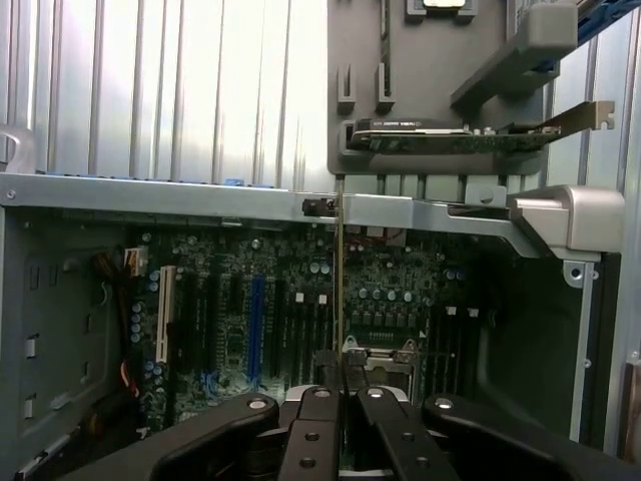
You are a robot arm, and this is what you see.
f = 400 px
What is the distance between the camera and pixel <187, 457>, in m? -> 0.081
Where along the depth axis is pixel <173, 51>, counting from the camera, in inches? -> 14.8
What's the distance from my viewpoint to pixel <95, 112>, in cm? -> 37.4
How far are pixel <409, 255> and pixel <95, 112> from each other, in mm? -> 327
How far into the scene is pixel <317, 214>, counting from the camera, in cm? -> 21.4
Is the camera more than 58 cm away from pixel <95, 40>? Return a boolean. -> False
